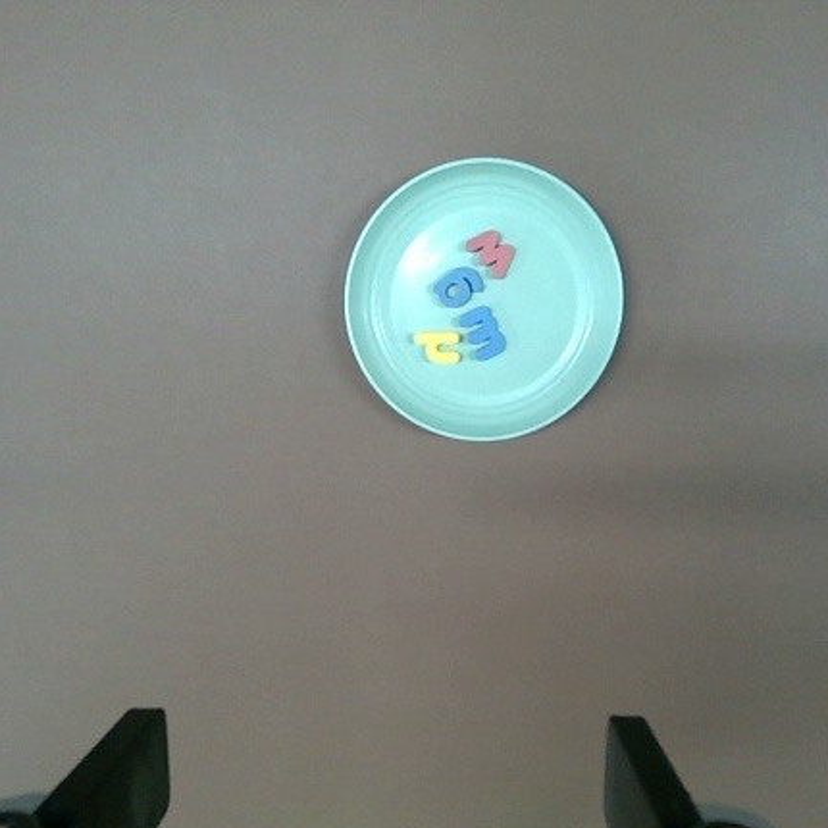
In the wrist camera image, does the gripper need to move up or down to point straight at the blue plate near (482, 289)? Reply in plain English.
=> Going by the hand-eye camera, the hand must shift toward the blue plate up.
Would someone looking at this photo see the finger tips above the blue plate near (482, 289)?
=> No.
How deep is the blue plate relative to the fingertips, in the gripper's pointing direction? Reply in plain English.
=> Depth-wise, along the approach, the blue plate lies in front of the fingers by 40 centimetres.
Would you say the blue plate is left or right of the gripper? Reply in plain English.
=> In the photo, the blue plate is found to the right of the gripper.
